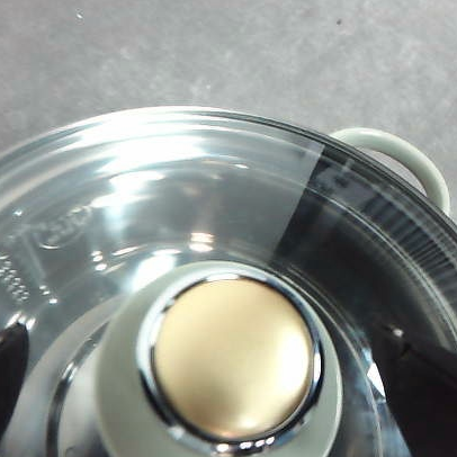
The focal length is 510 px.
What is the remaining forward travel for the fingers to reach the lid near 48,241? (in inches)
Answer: 3
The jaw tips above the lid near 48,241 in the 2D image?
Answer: no
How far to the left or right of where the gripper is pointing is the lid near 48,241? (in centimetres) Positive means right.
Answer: -6
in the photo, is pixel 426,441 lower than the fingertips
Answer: yes
